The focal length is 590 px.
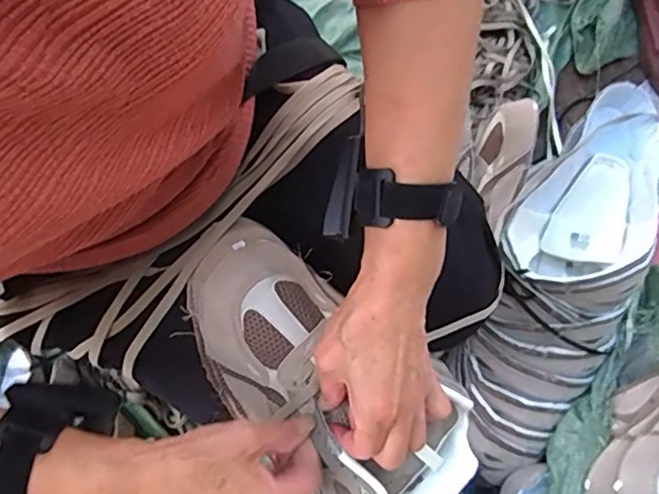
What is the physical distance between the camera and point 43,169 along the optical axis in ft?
0.81

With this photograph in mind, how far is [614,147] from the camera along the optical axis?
72.4 cm

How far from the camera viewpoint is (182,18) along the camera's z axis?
9.18 inches

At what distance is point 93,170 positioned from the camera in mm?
271

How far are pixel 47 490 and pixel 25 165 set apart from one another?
0.20 m

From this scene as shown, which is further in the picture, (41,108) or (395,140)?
(395,140)

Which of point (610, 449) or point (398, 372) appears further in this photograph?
point (610, 449)

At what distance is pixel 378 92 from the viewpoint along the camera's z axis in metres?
0.35

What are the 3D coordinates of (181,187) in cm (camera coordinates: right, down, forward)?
(-10.3, -4.1, 40.7)

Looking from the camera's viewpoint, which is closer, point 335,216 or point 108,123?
point 108,123

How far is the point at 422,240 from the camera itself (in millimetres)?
356

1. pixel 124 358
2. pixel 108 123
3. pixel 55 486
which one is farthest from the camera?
pixel 124 358

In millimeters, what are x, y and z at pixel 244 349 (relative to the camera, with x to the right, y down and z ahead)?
(-62, 76, 429)

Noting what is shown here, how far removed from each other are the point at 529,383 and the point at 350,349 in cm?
40.6

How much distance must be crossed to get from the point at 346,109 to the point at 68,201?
0.26m

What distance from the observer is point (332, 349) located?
1.235 ft

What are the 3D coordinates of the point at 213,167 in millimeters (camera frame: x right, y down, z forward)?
(-83, -57, 420)

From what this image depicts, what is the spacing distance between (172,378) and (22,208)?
26.0 centimetres

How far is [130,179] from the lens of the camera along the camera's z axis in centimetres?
29.7

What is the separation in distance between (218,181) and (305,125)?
87mm

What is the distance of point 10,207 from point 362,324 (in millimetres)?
205

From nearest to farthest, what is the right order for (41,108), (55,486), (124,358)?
(41,108) → (55,486) → (124,358)

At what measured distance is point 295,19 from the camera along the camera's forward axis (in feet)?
1.68
